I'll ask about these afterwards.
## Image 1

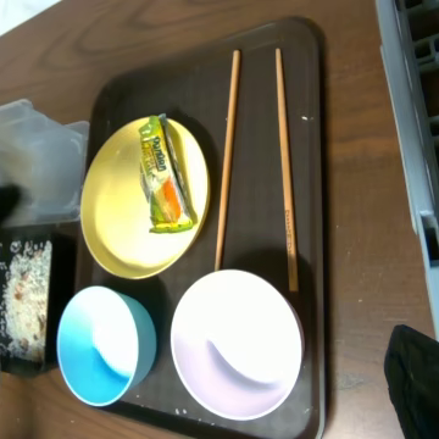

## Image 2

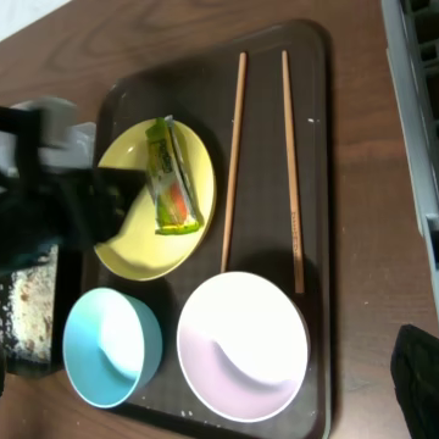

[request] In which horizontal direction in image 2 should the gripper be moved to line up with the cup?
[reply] Left.
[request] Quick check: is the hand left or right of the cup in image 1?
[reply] Right.
